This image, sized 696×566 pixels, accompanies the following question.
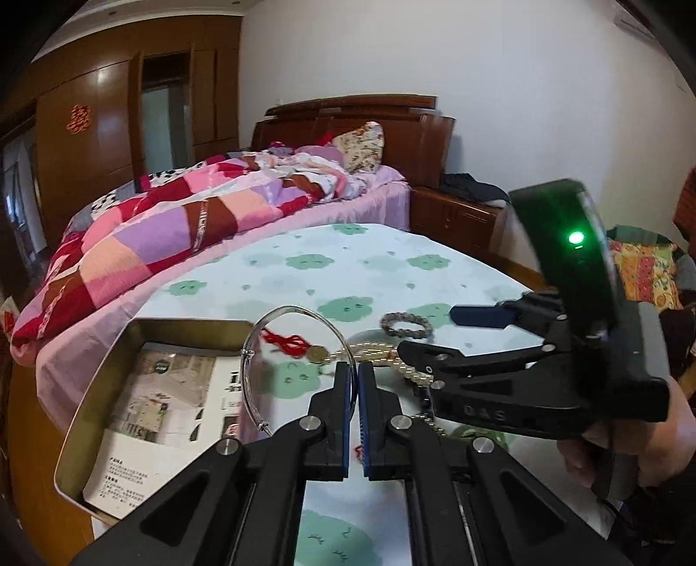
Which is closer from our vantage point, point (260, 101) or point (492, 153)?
point (492, 153)

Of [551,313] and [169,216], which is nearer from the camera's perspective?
[551,313]

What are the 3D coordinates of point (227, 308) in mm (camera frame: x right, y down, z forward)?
(-153, 10, 308)

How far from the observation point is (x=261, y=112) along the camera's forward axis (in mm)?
2376

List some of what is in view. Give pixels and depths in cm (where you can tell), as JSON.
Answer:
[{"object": "thin silver bangle", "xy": [278, 317]}, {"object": "wooden nightstand", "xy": [460, 217], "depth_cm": 131.2}, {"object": "open tin box", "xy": [100, 383]}]

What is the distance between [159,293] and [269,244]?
203mm

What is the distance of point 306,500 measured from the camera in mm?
143

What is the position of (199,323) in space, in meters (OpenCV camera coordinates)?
(-0.143, 0.022, 0.224)

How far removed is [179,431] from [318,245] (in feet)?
1.127

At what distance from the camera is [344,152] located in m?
1.488

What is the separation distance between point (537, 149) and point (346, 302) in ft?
5.352

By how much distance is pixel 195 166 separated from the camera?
164.5cm

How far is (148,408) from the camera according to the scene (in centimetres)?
17.7

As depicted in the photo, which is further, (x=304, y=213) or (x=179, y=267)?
(x=304, y=213)

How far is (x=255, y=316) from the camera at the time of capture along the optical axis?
300mm

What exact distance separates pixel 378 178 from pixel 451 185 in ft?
1.428

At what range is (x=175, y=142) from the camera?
251.1cm

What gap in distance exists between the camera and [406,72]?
1.335m
